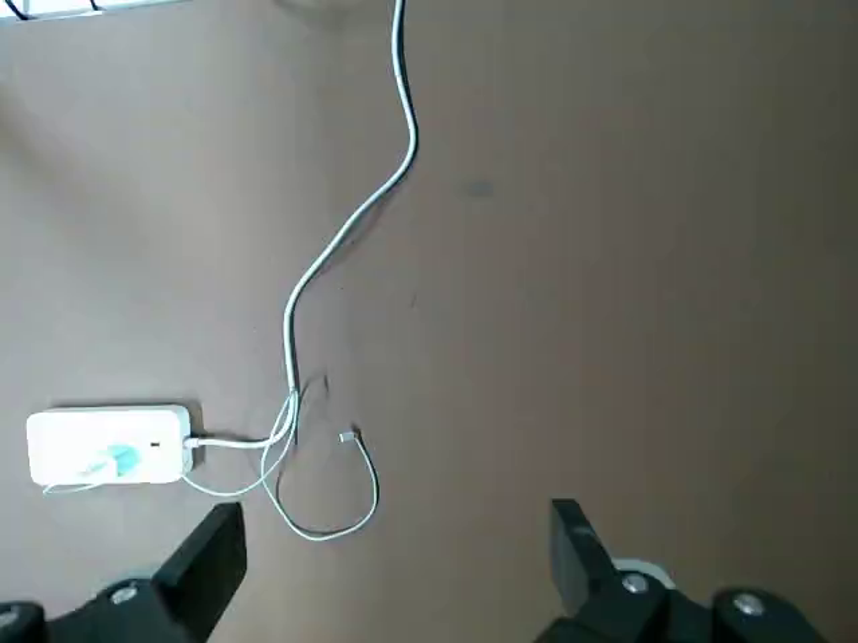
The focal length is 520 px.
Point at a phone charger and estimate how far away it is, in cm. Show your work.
Position in the image: (73, 442)
Opposite edges: (29, 447), (184, 443)
Size in the image = sqrt((184 - 29)^2 + (447 - 443)^2) = 155 px
Real size: about 18.6 cm
Distance from the camera = focal length * real size / size in the image = 520 * 18.6 / 155 = 62.4 cm
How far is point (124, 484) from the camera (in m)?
0.64
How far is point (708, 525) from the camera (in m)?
0.64
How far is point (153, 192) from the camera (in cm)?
61.5
